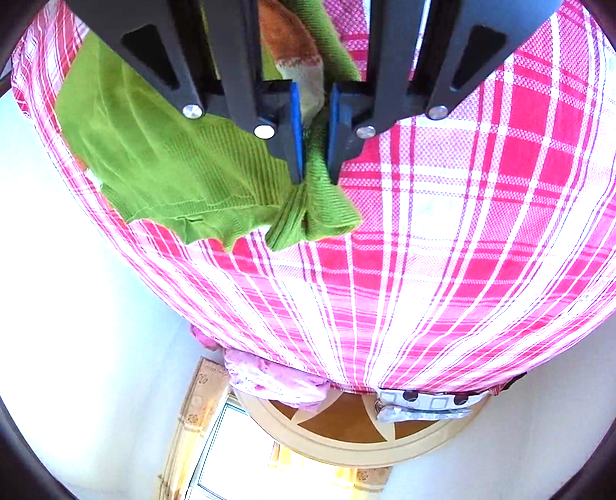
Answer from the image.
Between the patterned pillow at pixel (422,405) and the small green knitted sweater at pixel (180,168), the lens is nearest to the small green knitted sweater.
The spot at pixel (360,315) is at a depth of 34.7 centimeters.
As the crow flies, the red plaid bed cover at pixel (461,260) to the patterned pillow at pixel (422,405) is 110.9 centimeters.
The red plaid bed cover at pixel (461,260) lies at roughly 19.7 centimeters from the camera.
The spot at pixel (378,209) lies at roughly 18.7 centimeters from the camera.
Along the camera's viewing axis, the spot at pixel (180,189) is 21.7 centimeters out.
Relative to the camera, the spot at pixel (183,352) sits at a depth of 162.6 centimeters.
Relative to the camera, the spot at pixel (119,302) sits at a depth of 123.3 centimeters.
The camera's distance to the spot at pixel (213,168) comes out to 18.6 centimeters.
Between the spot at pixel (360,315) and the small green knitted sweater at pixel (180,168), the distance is 31.4 centimeters.
